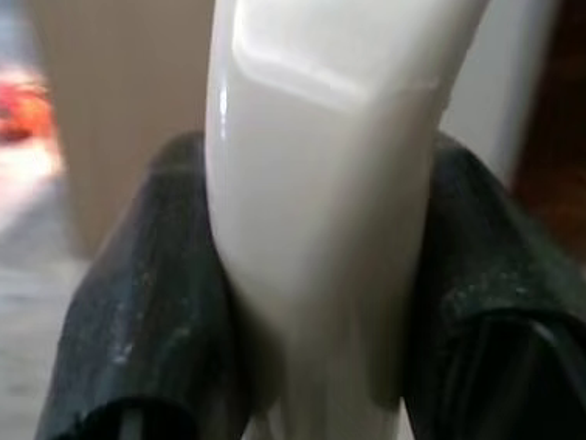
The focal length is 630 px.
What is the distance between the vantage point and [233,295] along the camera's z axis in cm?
6.5

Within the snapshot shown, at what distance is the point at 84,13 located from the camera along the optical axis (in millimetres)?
964

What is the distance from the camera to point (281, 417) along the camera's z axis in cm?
7.2

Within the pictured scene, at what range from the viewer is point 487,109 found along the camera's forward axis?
0.839 meters

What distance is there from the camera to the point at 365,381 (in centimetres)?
7.0

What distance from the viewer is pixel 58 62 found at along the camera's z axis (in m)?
0.999

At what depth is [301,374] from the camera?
68 millimetres

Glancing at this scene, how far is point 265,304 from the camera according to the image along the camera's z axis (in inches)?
2.54
